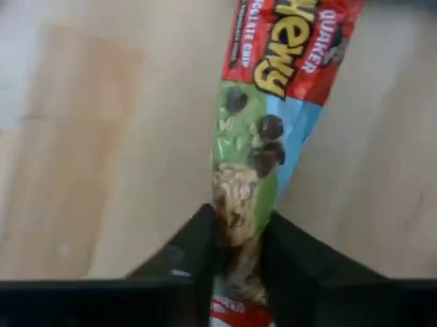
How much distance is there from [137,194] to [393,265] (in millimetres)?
111

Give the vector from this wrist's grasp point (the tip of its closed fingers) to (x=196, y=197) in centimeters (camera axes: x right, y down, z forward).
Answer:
(-1.6, -0.6, 1.4)

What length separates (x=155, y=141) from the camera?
122mm

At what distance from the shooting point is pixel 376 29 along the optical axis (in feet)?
0.369

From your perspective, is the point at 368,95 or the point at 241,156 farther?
the point at 368,95

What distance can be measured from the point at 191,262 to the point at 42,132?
0.098 meters

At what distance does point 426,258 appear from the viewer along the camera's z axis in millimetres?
121

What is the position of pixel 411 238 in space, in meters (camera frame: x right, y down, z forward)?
(0.078, 0.030, 0.120)

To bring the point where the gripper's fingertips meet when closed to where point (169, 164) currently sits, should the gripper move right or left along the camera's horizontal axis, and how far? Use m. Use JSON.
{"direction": "left", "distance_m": 0.027}

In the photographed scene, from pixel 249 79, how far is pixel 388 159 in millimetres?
71

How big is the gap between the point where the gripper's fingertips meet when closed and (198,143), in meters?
0.034

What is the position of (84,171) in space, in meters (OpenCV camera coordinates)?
(-0.057, 0.003, 0.125)

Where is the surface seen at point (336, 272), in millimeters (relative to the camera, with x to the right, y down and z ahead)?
(24, 22, 61)

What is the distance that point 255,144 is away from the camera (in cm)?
8.4

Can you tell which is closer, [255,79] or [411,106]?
[255,79]

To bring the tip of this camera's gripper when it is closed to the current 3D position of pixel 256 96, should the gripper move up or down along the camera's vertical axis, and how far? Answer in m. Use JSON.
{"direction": "up", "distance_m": 0.039}

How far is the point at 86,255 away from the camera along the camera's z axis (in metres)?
0.129

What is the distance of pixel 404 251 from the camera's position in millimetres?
121

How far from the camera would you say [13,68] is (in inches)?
4.75

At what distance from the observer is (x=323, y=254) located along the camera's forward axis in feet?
0.226

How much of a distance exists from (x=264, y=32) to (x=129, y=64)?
6.1 cm

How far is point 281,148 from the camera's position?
0.084m

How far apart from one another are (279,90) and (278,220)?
39mm

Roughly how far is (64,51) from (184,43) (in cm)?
5.0
